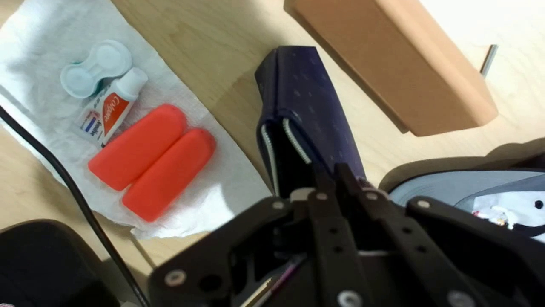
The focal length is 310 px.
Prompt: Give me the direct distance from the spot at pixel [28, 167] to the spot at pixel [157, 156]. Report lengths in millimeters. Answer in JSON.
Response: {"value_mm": 152}

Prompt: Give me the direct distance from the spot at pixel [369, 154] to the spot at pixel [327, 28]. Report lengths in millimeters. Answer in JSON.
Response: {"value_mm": 130}

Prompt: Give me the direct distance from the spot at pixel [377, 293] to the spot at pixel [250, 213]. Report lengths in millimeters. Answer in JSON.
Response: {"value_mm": 52}

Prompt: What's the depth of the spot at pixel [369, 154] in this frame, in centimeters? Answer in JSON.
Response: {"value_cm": 31.0}

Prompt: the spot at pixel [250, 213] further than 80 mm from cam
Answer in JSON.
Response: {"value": true}

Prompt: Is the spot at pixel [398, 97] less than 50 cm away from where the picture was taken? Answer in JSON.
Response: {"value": true}

